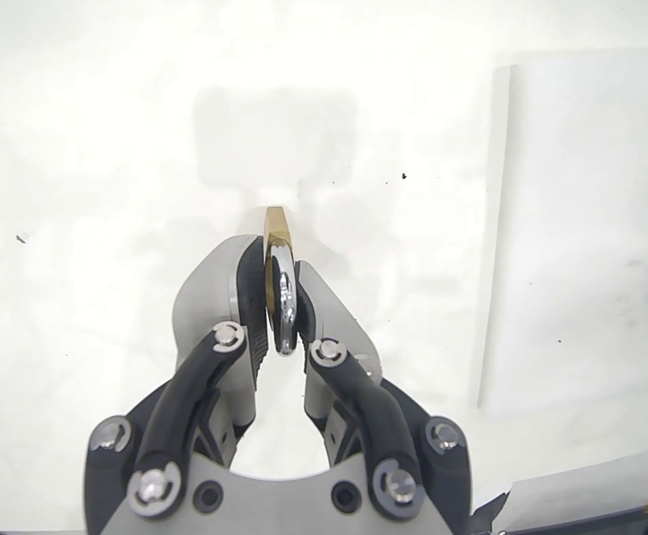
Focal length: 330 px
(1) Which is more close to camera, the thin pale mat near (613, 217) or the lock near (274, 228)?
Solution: The lock, it seems.
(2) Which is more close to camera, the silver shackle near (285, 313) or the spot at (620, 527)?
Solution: The silver shackle near (285, 313), it seems.
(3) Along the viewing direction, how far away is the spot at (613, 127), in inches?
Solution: I'd estimate 6.0 inches.
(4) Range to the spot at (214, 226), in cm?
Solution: I'd say 15.4 centimetres.
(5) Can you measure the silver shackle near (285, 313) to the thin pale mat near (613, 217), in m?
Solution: Estimated: 0.173 metres.
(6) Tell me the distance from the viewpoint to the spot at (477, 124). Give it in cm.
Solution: The camera is 14.8 centimetres from the spot at (477, 124).
